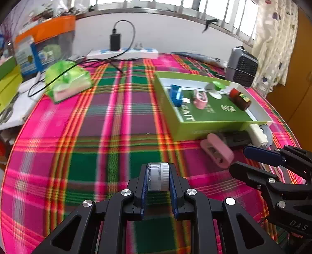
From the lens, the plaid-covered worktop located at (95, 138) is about 15.3 cm away.
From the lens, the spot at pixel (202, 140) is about 16.7 cm away.
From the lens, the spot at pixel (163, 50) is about 59.1 cm away.
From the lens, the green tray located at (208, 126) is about 15.1 cm away.
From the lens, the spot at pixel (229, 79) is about 34.0 cm away.
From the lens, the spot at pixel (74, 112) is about 18.2 cm away.
